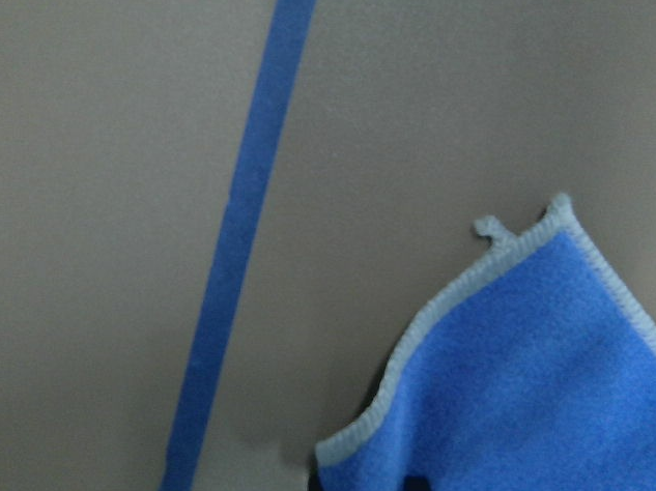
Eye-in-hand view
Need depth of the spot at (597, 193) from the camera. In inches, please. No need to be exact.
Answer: 6 inches.
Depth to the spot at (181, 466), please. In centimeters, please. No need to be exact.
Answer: 15 centimeters.
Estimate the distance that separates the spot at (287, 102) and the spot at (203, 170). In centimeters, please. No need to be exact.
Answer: 3 centimeters.
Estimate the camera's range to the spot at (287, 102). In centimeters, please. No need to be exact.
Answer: 14 centimeters.
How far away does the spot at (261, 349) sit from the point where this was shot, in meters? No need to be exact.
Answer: 0.15 meters.
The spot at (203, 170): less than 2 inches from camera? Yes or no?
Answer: No.
